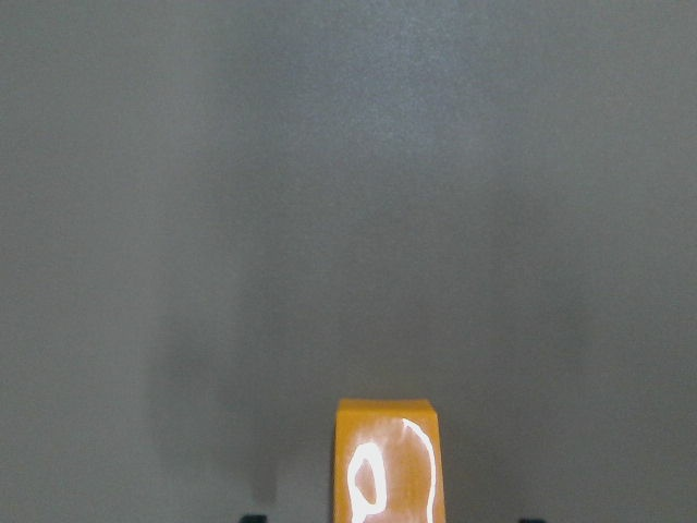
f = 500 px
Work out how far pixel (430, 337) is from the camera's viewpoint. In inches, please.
7
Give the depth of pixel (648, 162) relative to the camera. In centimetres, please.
18
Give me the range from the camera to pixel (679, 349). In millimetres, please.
175
